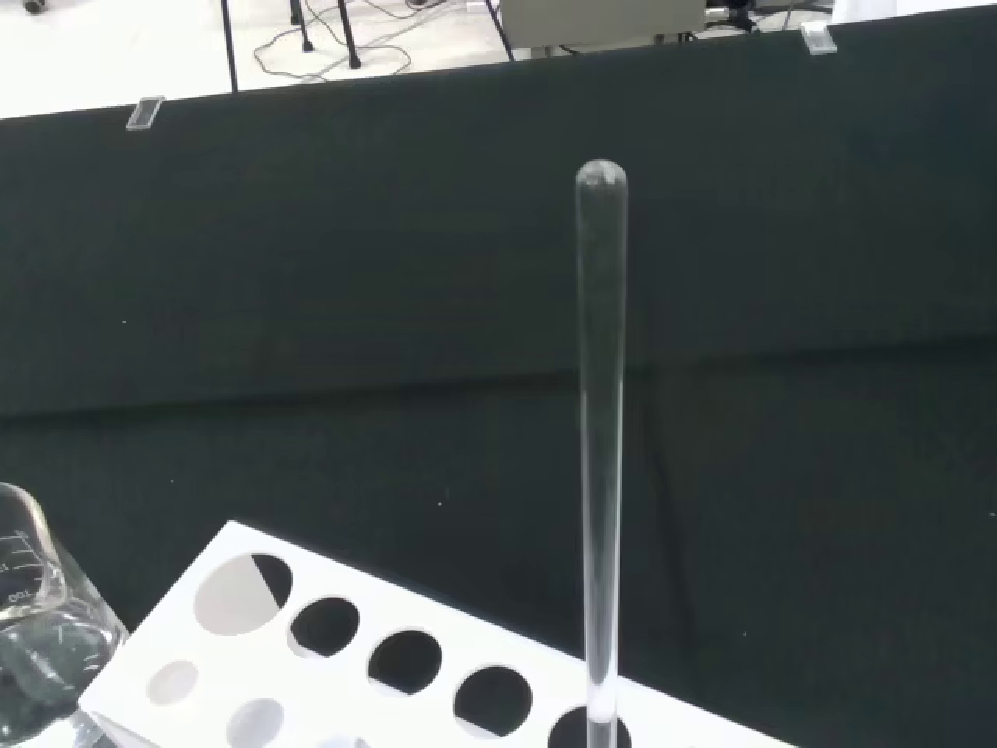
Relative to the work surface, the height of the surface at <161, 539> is 0 centimeters.
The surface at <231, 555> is 9 centimeters above the work surface.
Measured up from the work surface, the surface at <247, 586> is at 7 centimeters.
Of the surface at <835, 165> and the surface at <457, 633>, the surface at <457, 633> is higher.
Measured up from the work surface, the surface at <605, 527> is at 17 centimeters.
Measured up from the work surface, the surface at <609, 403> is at 20 centimeters.
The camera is 33 centimeters above the work surface.
